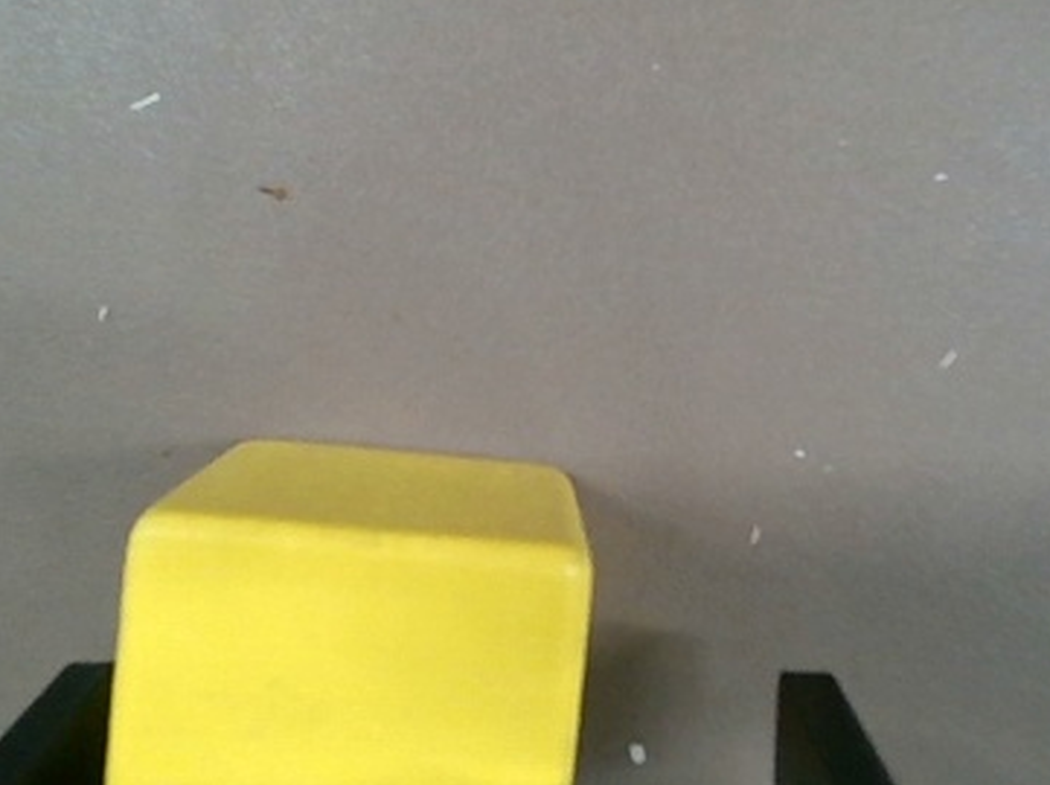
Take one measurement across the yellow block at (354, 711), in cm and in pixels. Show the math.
Actual size ~ 4.9 cm
Edges: (114, 691), (574, 731)
Size in pixels = sqrt((574 - 114)**2 + (731 - 691)**2) = 462 px
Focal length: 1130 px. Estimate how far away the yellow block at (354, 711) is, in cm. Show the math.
Depth = focal length * actual size / size in pixels = 1130 * 4.9 / 462 = 12.0 cm
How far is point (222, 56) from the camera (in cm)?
16.3
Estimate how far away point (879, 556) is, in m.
0.166
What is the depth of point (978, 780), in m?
0.167
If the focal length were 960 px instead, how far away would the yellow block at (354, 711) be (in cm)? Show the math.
Depth = focal length * actual size / size in pixels = 960 * 4.9 / 462 = 10.2 cm
